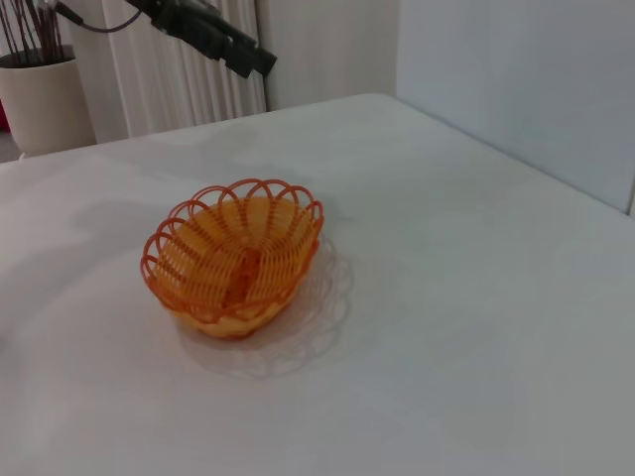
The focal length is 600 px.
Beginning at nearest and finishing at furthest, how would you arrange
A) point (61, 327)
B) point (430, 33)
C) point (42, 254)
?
point (61, 327) < point (42, 254) < point (430, 33)

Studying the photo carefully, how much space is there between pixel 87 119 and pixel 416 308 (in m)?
1.554

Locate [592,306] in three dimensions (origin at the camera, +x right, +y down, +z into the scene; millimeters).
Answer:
(182, 46, 410)

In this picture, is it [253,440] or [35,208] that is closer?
[253,440]

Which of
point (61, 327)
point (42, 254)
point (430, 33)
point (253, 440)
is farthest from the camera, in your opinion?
point (430, 33)

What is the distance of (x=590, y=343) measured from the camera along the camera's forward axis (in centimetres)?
37.9

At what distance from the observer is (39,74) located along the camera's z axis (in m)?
1.595

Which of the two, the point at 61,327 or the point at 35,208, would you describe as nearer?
the point at 61,327

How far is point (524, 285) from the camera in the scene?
0.434 meters

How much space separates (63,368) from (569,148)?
460mm

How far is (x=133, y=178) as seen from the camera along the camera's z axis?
2.059 ft

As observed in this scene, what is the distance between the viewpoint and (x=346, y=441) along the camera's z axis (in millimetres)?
322

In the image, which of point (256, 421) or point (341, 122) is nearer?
point (256, 421)

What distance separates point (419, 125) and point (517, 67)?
148 millimetres

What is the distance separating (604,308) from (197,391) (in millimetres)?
272

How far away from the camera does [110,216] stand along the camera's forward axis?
55.8cm

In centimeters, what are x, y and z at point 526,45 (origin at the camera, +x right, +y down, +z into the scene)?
(19.3, -18.6, 57.8)

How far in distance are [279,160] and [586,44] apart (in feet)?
1.030

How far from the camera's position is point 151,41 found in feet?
4.926

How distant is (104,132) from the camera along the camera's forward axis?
5.572 ft

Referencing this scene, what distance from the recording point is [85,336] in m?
0.409

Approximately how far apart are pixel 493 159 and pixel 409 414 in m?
0.364

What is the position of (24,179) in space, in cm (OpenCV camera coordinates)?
(-31.5, -6.3, 63.9)
